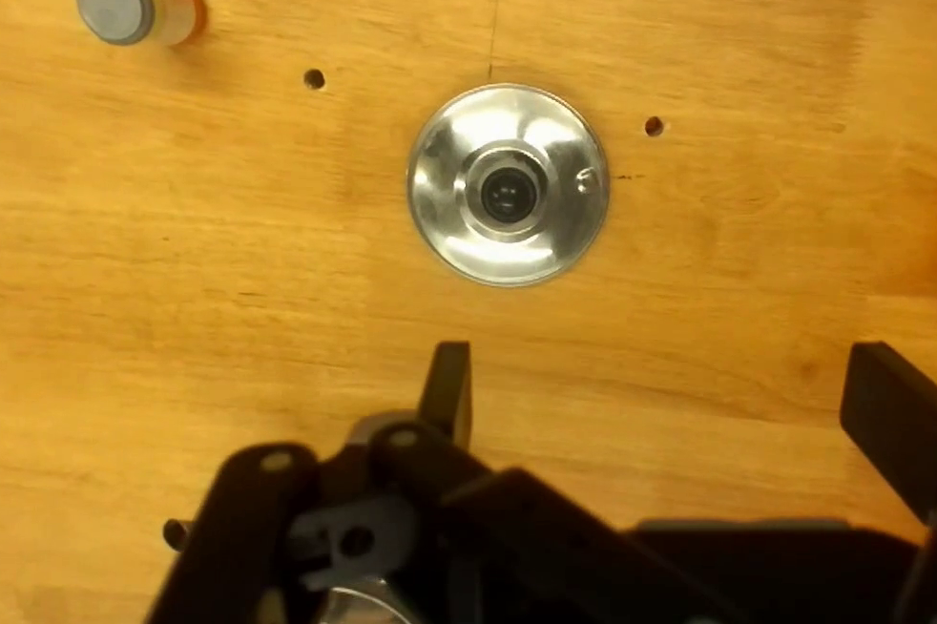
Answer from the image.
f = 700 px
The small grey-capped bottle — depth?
10.7 in
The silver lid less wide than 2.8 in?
no
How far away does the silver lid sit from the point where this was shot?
12.1 in
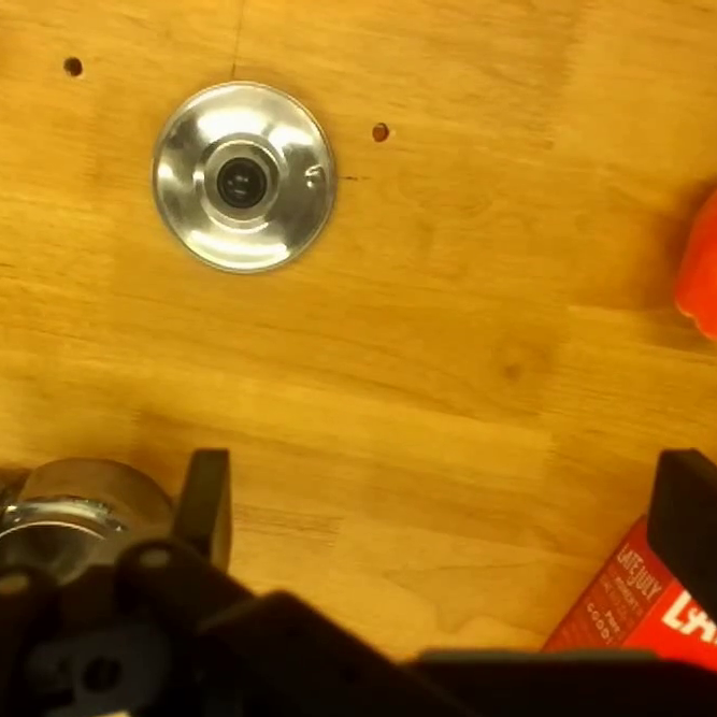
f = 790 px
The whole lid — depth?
16.0 in
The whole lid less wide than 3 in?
no
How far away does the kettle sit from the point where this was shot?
16.7 in
